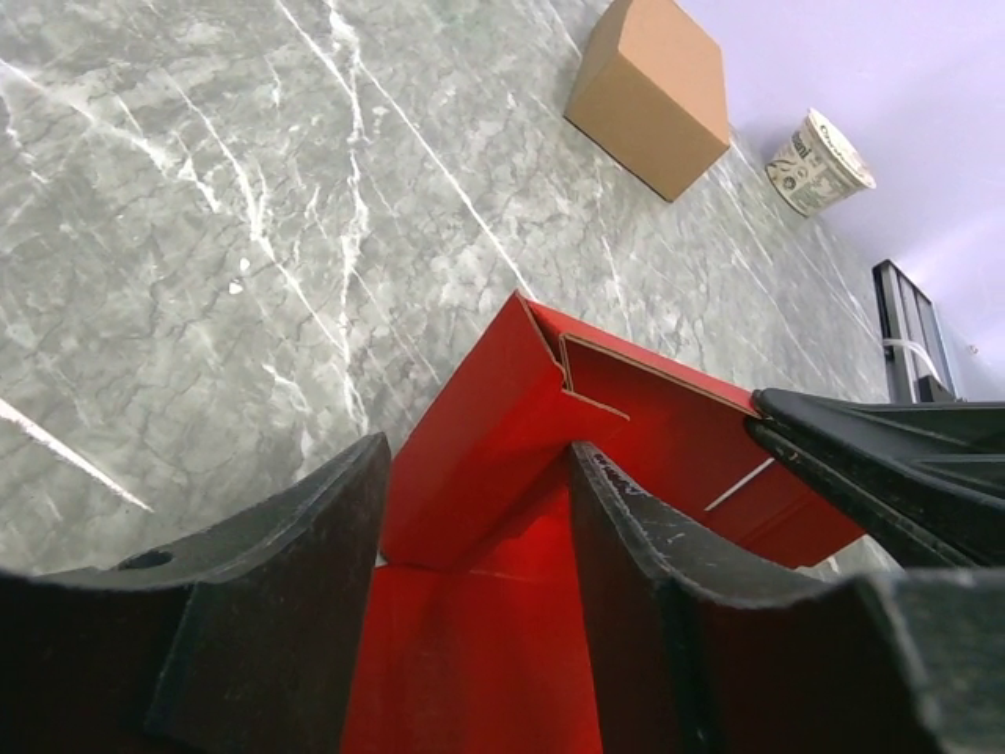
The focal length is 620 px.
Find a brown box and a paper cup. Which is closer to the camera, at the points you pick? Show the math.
Brown box: at (647, 101), depth: about 36.4 cm
Paper cup: at (818, 168), depth: about 53.5 cm
Comparison: 36.4 < 53.5
Closer: brown box
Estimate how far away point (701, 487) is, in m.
0.198
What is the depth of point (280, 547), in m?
0.083
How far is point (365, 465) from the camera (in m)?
0.126
